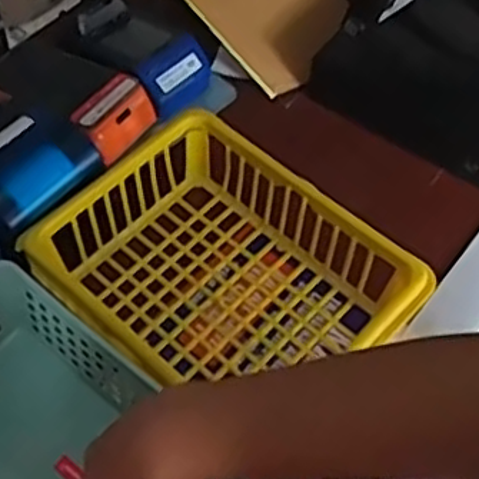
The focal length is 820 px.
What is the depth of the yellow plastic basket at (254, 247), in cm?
64.8
